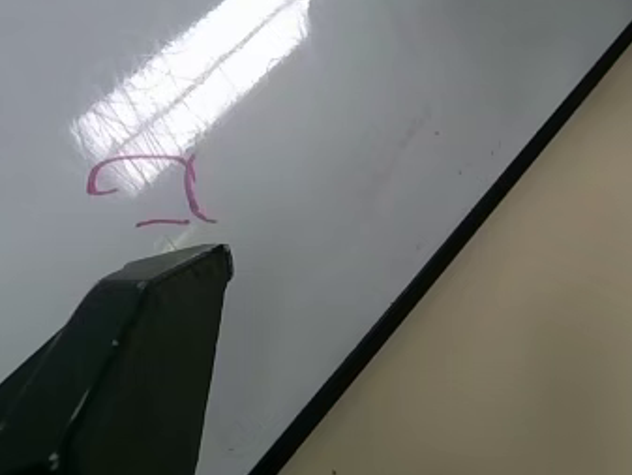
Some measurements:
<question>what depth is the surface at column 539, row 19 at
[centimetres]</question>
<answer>21.0</answer>
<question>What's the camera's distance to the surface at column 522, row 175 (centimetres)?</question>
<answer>21.9</answer>
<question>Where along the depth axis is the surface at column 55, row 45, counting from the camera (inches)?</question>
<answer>6.5</answer>
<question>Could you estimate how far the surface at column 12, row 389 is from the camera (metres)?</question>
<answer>0.069</answer>
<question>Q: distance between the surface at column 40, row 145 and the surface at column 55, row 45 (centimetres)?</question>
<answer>2.3</answer>
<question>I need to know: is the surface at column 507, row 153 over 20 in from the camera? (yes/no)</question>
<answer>No</answer>
